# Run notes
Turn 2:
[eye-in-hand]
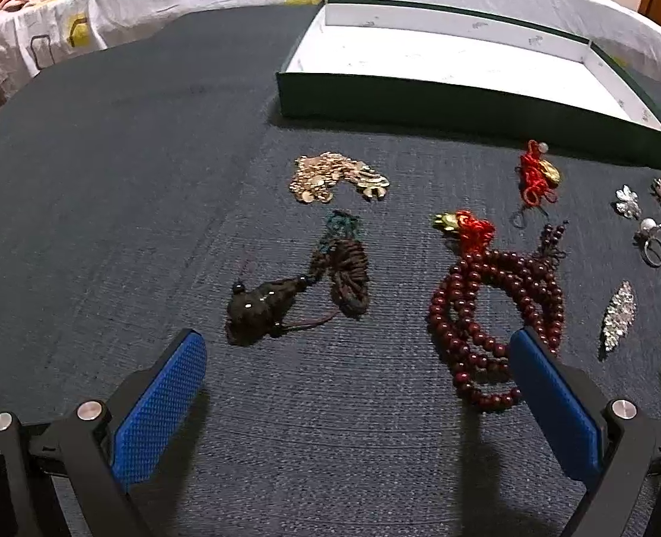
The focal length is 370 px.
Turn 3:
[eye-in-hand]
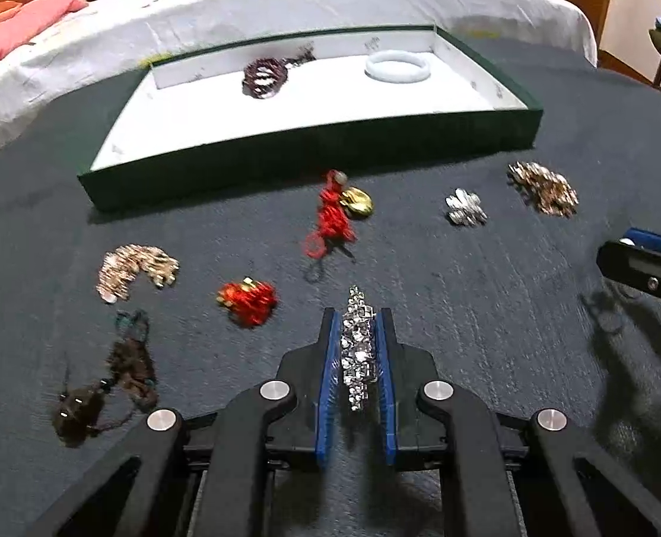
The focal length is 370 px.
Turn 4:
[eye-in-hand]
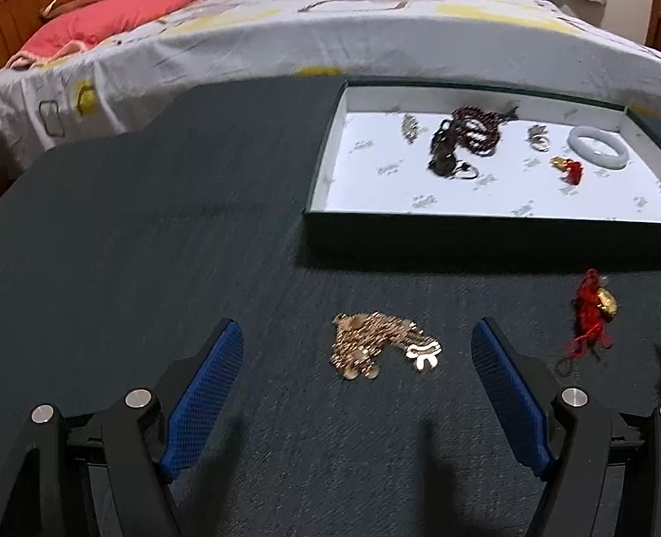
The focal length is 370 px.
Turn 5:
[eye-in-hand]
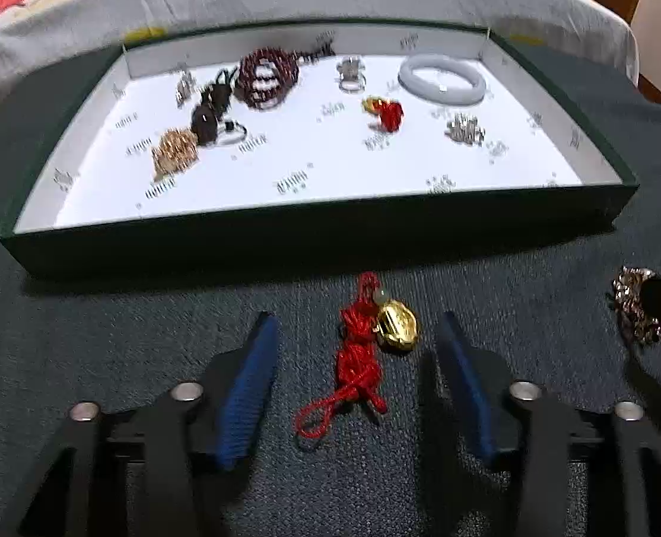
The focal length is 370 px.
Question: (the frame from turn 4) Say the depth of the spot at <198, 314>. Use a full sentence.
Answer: From the lens, the spot at <198, 314> is about 19.6 cm away.

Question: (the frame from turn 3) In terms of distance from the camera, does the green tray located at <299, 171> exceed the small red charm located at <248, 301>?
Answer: yes

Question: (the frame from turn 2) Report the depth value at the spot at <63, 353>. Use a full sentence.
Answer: The camera's distance to the spot at <63, 353> comes out to 13.7 cm.

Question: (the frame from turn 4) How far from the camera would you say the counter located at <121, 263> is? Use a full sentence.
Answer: The distance from the camera to the counter located at <121, 263> is 22.9 cm.

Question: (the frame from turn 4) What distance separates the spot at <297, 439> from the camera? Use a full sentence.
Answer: The estimated depth of the spot at <297, 439> from the camera is 14.8 cm.

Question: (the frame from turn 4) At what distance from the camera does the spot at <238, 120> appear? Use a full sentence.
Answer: The z-distance from the camera to the spot at <238, 120> is 36.5 cm.

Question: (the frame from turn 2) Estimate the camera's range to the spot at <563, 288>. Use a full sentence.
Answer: As far as I can tell, the spot at <563, 288> is 15.1 cm from the camera.

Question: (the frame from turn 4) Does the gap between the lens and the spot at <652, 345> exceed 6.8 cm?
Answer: yes

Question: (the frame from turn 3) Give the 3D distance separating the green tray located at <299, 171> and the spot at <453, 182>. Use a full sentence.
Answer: The straight-line distance between the green tray located at <299, 171> and the spot at <453, 182> is 9.7 cm.

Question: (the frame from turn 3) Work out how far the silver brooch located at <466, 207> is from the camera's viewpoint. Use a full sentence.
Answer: The silver brooch located at <466, 207> is at a depth of 18.9 cm.

